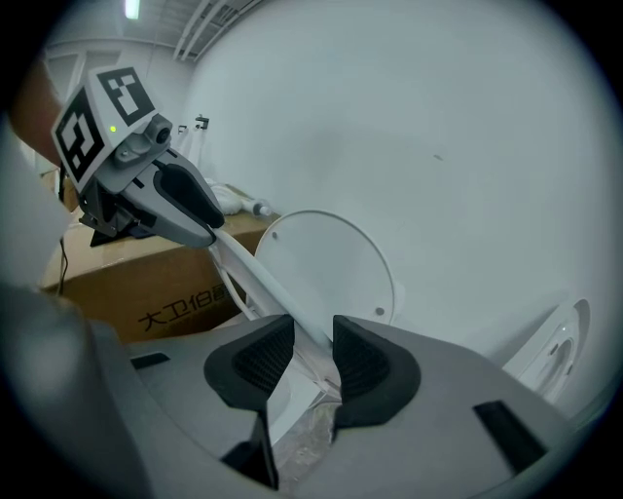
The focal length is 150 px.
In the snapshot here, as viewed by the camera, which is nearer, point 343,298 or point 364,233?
point 364,233

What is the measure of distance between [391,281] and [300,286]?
0.193 meters

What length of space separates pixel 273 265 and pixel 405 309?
440mm

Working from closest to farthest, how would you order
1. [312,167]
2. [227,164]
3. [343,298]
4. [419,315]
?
[343,298], [419,315], [312,167], [227,164]

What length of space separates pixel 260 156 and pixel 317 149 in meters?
0.332

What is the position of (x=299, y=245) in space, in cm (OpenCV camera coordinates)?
(-3.1, 0.0, 31.3)

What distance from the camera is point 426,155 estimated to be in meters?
0.302

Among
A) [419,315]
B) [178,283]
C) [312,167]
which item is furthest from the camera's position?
[312,167]

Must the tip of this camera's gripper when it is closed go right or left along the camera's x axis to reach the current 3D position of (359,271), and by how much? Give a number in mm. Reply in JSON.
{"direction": "right", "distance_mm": 88}

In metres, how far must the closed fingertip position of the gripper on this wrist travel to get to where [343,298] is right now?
0.186

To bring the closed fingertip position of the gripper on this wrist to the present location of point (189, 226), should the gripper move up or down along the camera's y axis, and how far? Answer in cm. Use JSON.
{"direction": "up", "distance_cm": 7.1}

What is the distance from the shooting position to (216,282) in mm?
444

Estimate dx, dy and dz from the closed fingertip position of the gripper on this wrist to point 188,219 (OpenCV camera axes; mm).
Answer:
(-113, -77, 8)

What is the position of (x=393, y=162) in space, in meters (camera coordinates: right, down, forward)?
(0.227, -0.235, 0.355)

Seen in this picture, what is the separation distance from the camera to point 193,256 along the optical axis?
0.335m

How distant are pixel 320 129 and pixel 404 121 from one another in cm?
28.0

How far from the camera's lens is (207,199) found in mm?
153

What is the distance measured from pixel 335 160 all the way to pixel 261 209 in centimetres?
33.1

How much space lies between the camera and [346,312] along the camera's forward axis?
0.894ft

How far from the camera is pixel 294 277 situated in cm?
33.2

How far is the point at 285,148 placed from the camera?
0.544m

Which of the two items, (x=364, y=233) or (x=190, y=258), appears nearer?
(x=364, y=233)

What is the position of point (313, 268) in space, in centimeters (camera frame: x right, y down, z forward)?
(0.0, 4.8, 30.0)

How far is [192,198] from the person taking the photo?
0.150 meters

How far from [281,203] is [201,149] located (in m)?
1.254

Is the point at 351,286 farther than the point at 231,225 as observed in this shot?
No

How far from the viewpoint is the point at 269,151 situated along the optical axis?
23.46 inches
